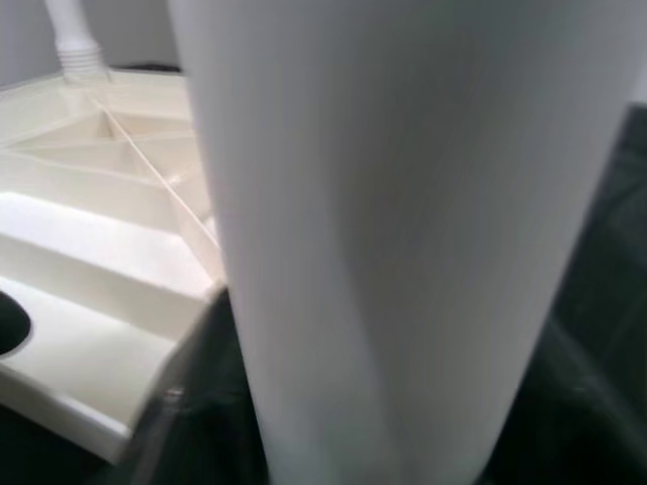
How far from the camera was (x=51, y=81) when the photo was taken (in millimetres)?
430

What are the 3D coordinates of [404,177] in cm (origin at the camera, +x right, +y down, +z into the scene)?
(0.9, -0.7, 4.5)

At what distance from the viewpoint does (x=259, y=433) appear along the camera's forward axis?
61 millimetres

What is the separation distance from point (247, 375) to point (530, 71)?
0.05m

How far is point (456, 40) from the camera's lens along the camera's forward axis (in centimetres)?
3.8

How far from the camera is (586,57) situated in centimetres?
4.1

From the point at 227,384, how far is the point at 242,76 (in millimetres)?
40

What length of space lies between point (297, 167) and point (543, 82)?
0.089ft

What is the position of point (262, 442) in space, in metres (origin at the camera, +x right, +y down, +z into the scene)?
(-0.009, 0.031, 0.062)

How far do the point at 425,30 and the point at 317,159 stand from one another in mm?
17

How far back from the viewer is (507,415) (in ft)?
0.20

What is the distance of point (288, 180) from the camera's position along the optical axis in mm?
48

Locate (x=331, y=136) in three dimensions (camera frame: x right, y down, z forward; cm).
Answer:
(0.1, -1.1, 4.4)

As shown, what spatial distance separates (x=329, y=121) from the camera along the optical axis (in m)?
0.04

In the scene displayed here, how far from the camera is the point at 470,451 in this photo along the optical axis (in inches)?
2.27

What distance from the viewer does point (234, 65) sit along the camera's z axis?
0.04 m
